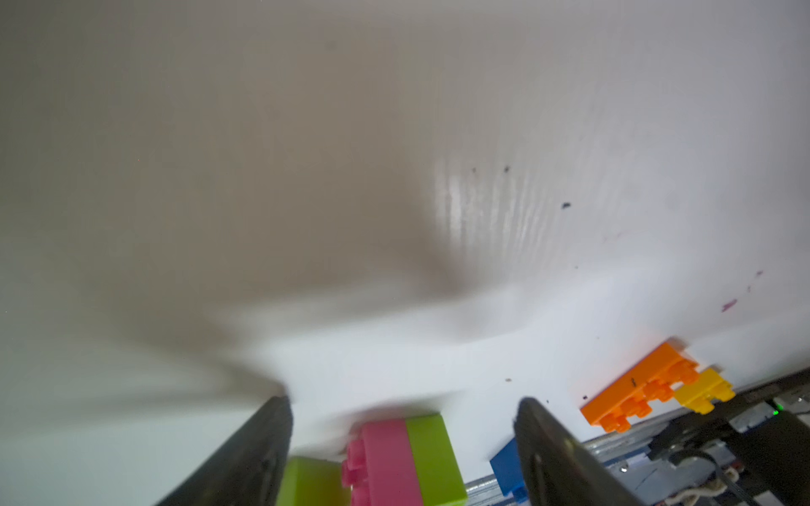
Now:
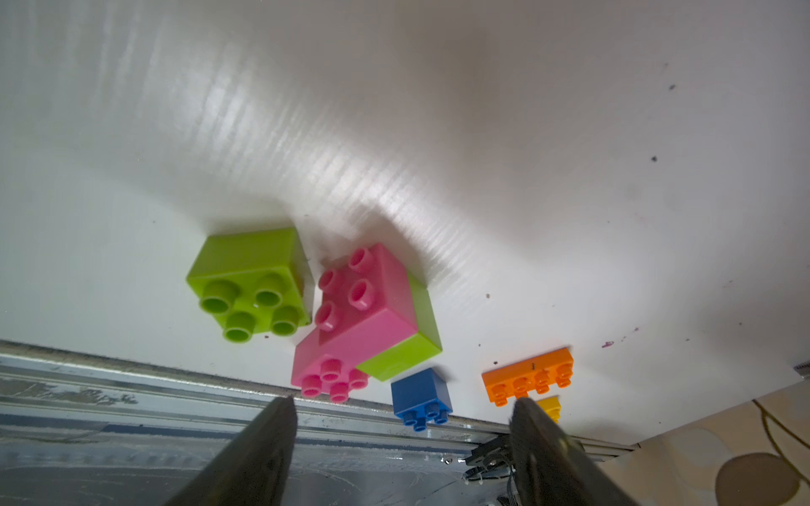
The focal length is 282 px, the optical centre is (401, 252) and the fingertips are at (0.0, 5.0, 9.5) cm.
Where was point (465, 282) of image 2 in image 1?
[474, 389]
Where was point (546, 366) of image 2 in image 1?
[651, 376]
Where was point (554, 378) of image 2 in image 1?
[672, 379]
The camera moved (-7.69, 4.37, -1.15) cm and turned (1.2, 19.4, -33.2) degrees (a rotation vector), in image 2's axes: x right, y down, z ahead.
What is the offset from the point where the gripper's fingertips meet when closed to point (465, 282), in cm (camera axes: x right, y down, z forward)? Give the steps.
Same point in image 1: (474, 389)
Lens distortion: small
Corrected for the turn = (474, 389) rotated by (-1.2, -19.4, 33.2) degrees = (292, 389)
Shift in x = 292 - 465 = -173 px
Pixels from centre = 292 - 401 = -109 px
Depth = (focal length * move right - pixels from centre * move ahead) / shift = (282 * (-7.69) - (-109) * (-1.15)) / (-173) = (-2168.58 - 125.35) / (-173) = -2293.93 / (-173) = 13.3 cm
Right of the camera = (x - centre x) * depth / focal length = (465 - 401) * 13.3 / 282 = 3.0 cm
Down from the camera = (y - centre y) * depth / focal length = (282 - 252) * 13.3 / 282 = 1.4 cm
Offset = (right, down, depth) - fingertips = (3.0, 1.4, 13.3) - (0.0, 5.0, 9.5) = (3.0, -3.6, 3.8) cm
Would the fingertips close on that exact spot? no
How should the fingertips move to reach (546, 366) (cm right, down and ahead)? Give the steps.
Same point in image 1: (651, 376)
Lens distortion: small
Corrected for the turn = (651, 376) rotated by (-1.2, -19.4, 33.2) degrees = (435, 439)
Shift in x = 435 - 546 = -111 px
Pixels from centre = 435 - 401 = 34 px
Depth = (focal length * move right - pixels from centre * move ahead) / shift = (282 * (-7.69) - 34 * (-1.15)) / (-111) = (-2168.58 - (-39.1)) / (-111) = -2129.48 / (-111) = 19.2 cm
Right of the camera ~ 9.9 cm
Down from the camera ~ 7.3 cm
Offset = (right, down, depth) - fingertips = (9.9, 7.3, 19.2) - (0.0, 5.0, 9.5) = (9.9, 2.3, 9.7) cm
Would the fingertips close on that exact spot? no
